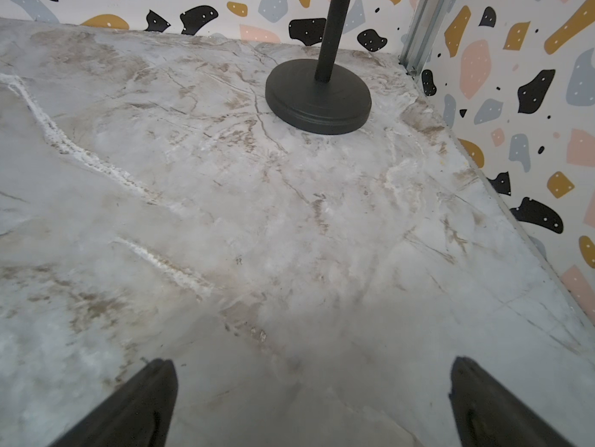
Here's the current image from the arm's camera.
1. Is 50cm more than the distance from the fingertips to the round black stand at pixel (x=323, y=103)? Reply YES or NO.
YES.
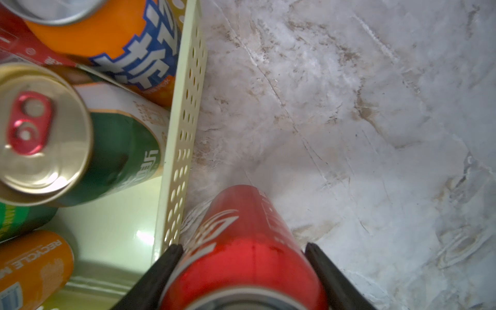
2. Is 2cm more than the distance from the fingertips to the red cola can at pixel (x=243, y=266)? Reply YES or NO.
NO.
